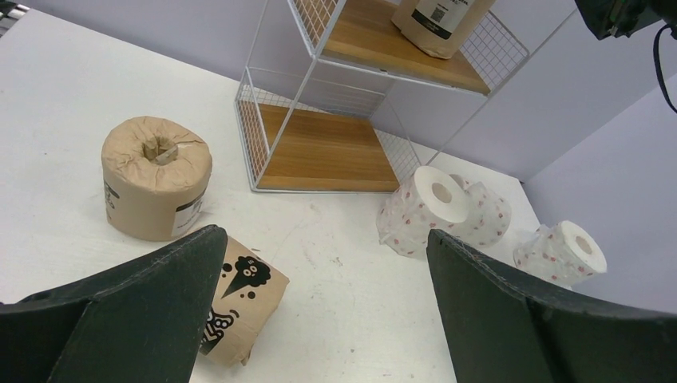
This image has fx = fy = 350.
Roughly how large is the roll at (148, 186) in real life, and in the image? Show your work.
Actual span ≈ 14.1 cm
Opposite edges: (134, 236), (168, 121)
Span in pixels = sqrt((168 - 134)^2 + (236 - 121)^2) = 120 px
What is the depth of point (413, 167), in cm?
75.8
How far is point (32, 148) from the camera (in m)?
0.419
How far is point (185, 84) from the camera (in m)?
0.596
